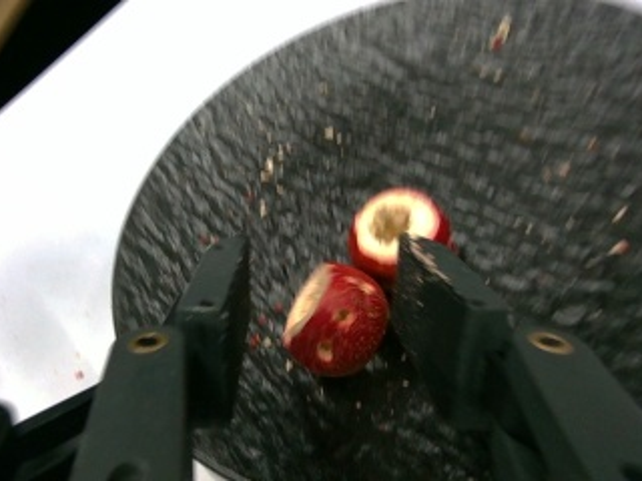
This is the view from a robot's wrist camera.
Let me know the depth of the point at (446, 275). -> roughly 3.2 in
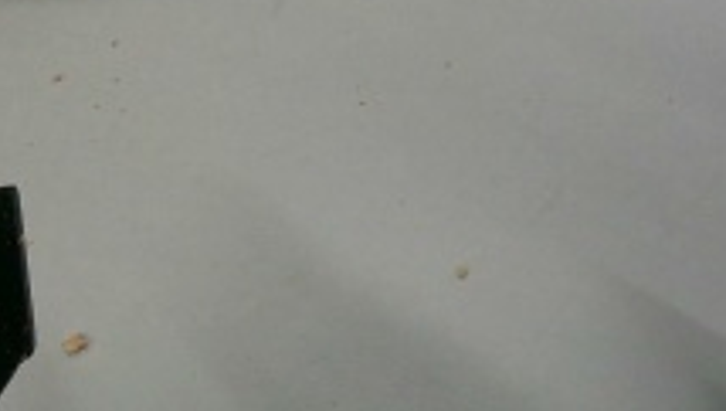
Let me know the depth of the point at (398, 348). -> roughly 4.8 in
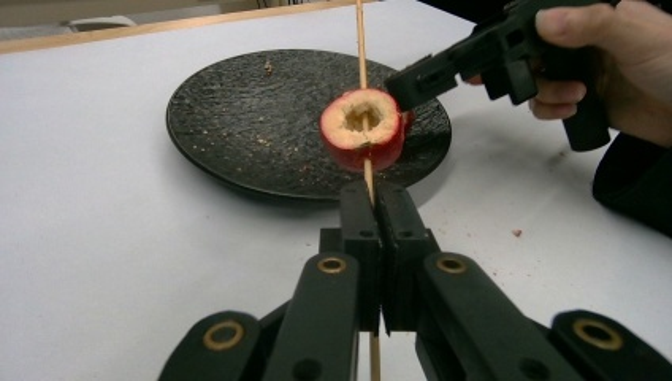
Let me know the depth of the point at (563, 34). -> roughly 7.2 in
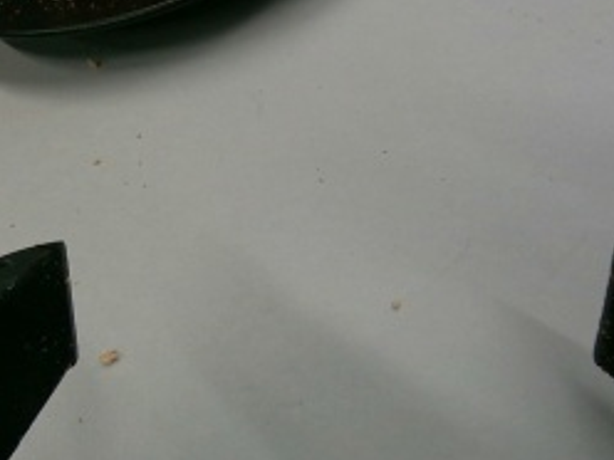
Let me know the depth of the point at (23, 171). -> roughly 6.7 in
